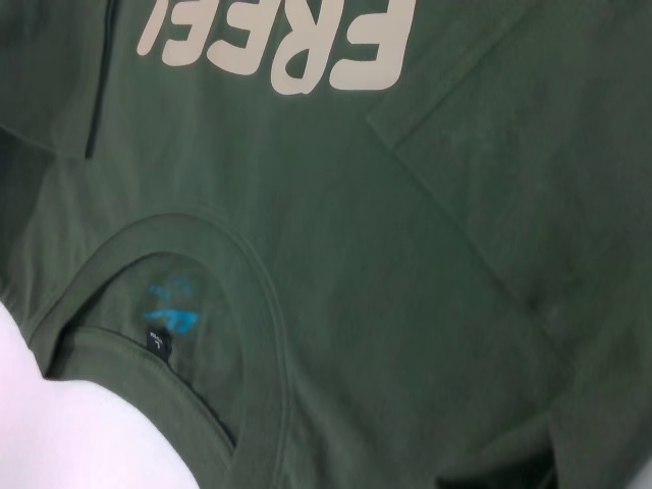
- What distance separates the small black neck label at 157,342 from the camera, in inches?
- About 11.9 inches from the camera.
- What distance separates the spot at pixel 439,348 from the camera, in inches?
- About 8.6 inches from the camera.
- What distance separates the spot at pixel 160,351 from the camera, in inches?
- About 11.8 inches from the camera.
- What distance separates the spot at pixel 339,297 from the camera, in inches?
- About 9.7 inches from the camera.
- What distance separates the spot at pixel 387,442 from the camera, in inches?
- About 8.8 inches from the camera.
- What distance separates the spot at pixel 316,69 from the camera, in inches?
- About 10.7 inches from the camera.
